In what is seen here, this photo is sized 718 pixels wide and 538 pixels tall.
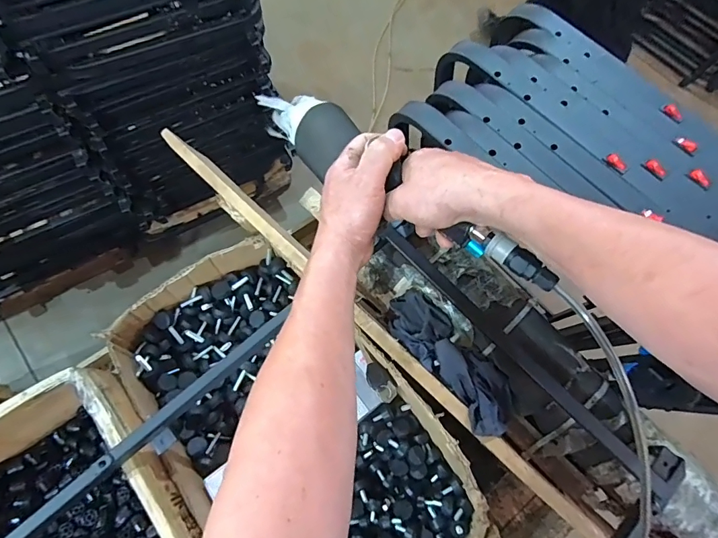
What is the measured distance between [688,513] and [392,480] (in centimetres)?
38.9

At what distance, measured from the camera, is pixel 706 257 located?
26.0cm

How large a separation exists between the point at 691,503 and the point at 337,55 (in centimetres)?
186.8

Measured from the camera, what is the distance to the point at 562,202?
305 mm

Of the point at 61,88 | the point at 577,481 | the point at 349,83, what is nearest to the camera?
the point at 577,481

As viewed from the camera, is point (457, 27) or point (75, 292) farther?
point (457, 27)

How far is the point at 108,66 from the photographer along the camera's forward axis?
0.97 m

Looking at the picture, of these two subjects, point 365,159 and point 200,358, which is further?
point 200,358

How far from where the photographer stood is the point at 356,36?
6.274 ft

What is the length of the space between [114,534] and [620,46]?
72.95 inches

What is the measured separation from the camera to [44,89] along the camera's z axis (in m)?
0.93

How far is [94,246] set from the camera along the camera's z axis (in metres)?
1.39

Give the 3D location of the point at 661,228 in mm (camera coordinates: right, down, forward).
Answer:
(208, -28, 281)

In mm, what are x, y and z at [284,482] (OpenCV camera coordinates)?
(-47, 134, 264)

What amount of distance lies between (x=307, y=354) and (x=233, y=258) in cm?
44.9

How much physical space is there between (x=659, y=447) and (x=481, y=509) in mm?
239

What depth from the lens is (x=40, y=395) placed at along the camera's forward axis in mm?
579

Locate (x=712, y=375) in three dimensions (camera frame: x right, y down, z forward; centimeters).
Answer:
(22.5, 6.8, 26.0)

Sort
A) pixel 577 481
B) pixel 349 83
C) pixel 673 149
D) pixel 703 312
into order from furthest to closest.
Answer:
1. pixel 349 83
2. pixel 577 481
3. pixel 673 149
4. pixel 703 312

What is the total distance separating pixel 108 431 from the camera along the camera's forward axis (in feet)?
1.78

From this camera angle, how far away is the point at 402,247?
595 mm

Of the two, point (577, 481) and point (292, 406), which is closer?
point (292, 406)

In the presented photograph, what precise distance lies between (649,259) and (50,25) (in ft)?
3.51
